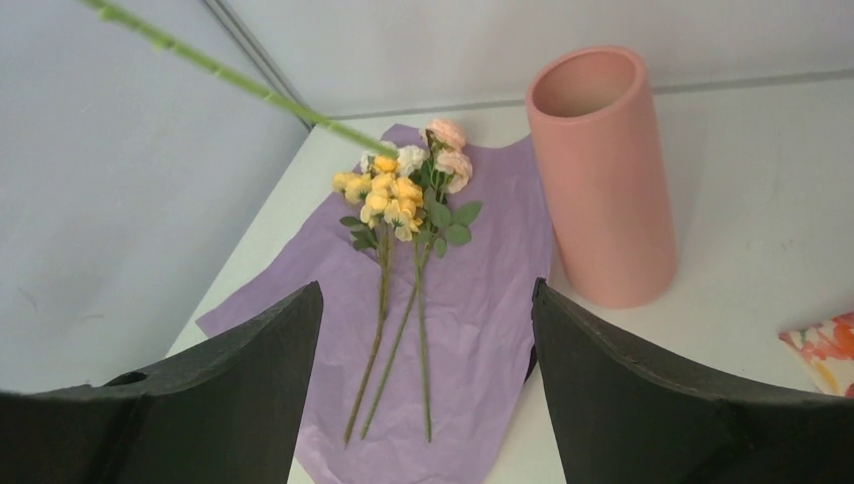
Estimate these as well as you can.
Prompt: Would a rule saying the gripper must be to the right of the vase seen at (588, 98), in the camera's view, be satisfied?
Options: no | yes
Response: no

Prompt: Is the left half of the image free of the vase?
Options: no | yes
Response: yes

